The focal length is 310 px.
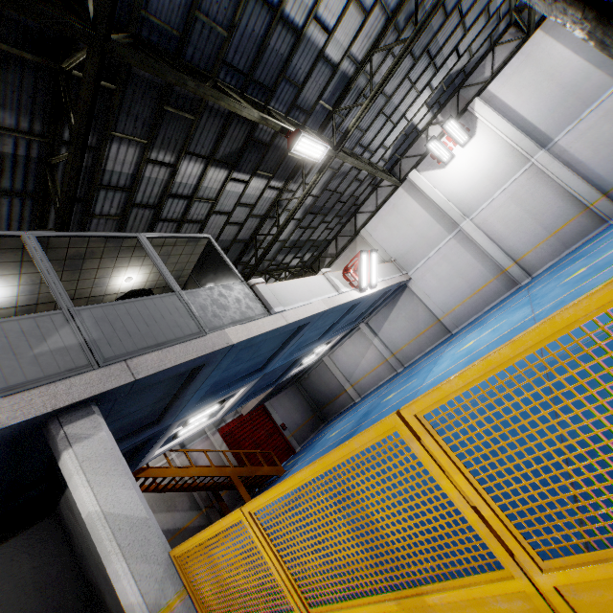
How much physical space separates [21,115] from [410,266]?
645 inches

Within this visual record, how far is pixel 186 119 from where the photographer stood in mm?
7742

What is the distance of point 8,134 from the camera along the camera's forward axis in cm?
582

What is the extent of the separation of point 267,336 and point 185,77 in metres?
5.73

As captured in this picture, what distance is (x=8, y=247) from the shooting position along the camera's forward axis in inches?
211

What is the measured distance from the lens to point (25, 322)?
177 inches

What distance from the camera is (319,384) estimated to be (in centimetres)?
2298

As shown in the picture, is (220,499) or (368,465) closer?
(368,465)

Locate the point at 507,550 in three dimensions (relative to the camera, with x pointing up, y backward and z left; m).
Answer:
(-1.27, -1.59, -1.04)

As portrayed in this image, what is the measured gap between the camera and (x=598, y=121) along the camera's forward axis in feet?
40.7

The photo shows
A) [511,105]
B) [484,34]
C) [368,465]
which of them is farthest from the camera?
[511,105]

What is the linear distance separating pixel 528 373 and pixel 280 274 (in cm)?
1531

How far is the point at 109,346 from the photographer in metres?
4.98

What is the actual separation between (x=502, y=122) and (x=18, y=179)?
17.7 meters

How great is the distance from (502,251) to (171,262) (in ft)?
48.4

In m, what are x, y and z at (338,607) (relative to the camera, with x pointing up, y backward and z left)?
(-2.33, -2.37, -0.25)

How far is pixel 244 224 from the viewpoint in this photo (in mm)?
12695

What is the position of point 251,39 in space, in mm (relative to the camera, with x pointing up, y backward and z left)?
(6286, -7223, 1298)

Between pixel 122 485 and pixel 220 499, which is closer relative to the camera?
pixel 122 485

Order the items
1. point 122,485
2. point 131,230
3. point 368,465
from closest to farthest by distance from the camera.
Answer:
1. point 368,465
2. point 122,485
3. point 131,230

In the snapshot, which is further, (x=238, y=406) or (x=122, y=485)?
(x=238, y=406)

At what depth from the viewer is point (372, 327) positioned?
1977 centimetres

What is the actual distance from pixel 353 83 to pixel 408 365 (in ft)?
48.4
